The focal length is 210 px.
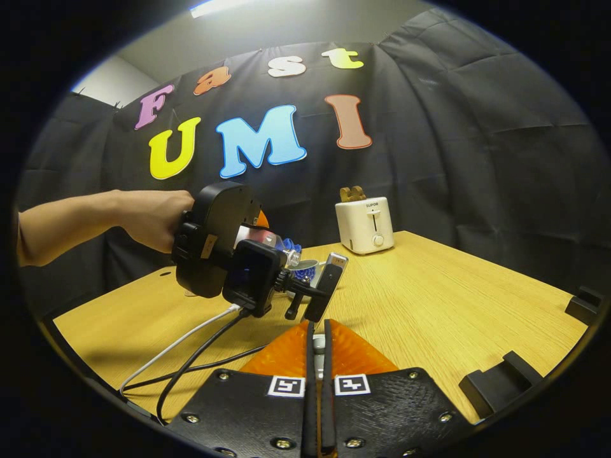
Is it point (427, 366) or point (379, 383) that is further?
point (427, 366)

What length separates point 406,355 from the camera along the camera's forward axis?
0.136 meters

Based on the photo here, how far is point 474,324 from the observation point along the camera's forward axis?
0.134m

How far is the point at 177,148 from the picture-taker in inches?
28.03

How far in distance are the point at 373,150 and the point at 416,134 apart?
0.203 m

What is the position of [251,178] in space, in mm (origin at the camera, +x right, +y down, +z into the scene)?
(-207, -217, 730)

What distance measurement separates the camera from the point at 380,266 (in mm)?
416

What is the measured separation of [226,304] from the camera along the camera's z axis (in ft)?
1.153

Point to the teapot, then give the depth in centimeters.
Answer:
(306, 271), 31.8 centimeters

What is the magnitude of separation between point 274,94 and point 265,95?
0.044 metres

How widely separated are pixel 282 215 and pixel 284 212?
1.5cm

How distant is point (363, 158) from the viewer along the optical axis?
2.382ft

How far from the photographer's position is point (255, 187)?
733 millimetres

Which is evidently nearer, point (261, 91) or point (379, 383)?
point (379, 383)

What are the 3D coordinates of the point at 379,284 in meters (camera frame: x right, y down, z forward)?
(0.128, 0.108, 0.324)

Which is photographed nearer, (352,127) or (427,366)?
(427,366)

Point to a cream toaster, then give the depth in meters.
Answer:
(363,226), 0.507 meters

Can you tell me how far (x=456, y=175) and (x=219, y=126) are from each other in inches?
37.74

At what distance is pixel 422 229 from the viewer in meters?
0.691

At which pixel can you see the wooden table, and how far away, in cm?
[450, 305], 19.0 cm
